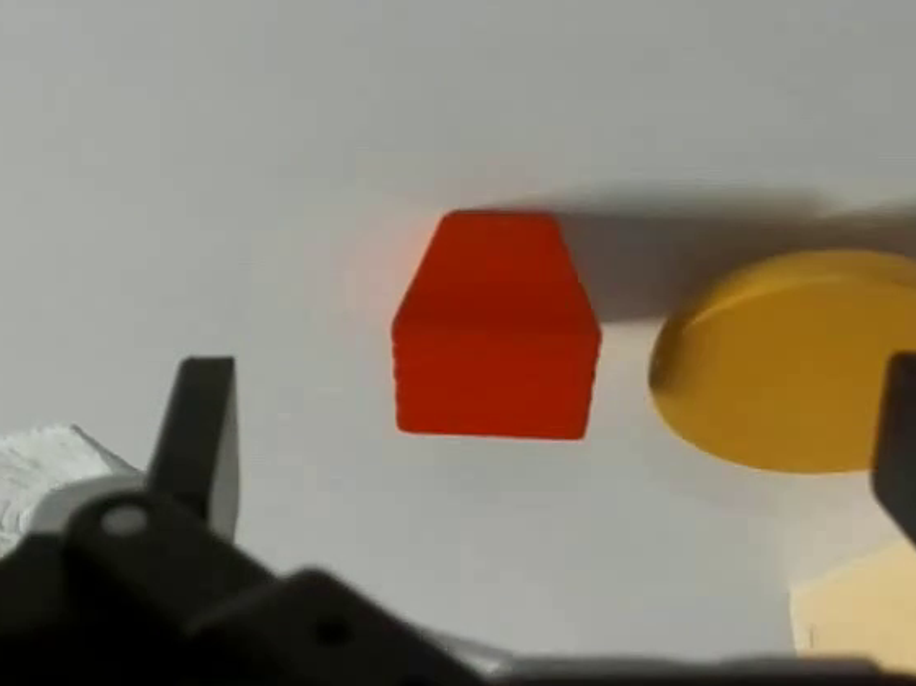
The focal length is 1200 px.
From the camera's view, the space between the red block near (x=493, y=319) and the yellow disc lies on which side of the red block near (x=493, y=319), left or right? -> right
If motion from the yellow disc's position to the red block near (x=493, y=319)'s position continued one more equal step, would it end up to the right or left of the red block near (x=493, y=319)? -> left
